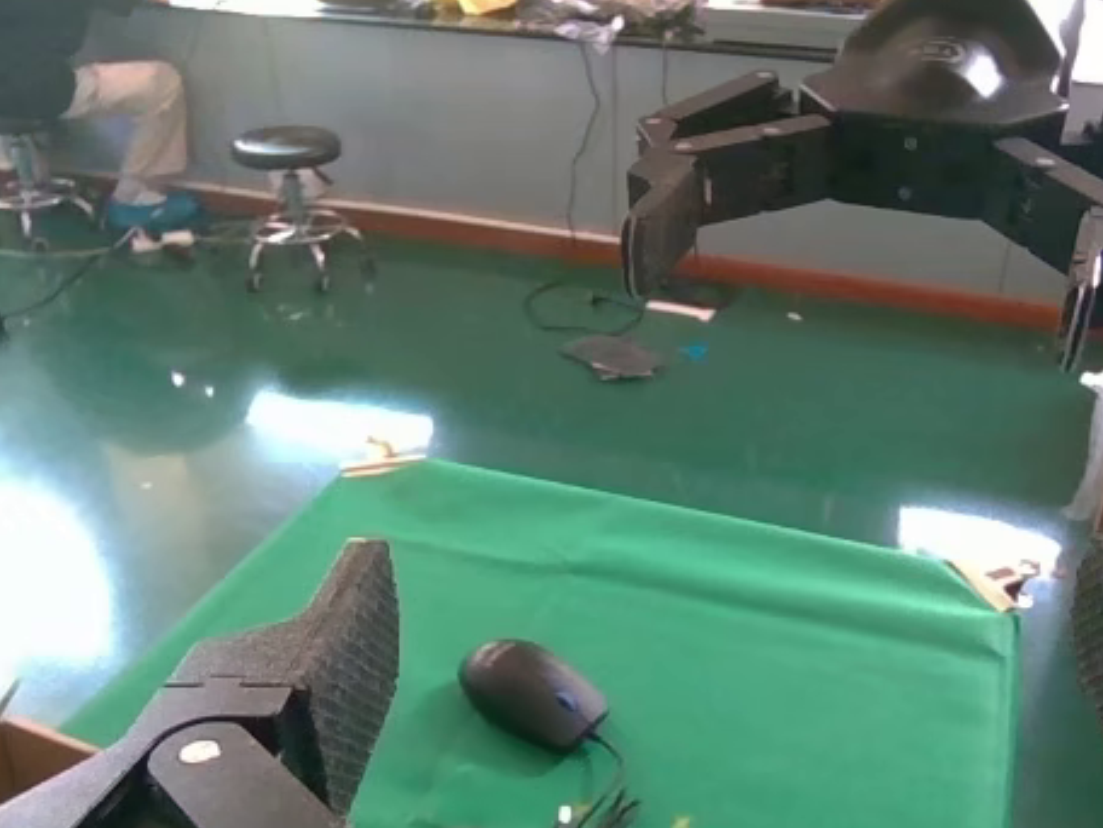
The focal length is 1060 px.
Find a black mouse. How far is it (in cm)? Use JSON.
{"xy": [530, 693], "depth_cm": 65.7}
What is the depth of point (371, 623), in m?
0.142
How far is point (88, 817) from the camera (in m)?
0.097
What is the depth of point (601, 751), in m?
0.658
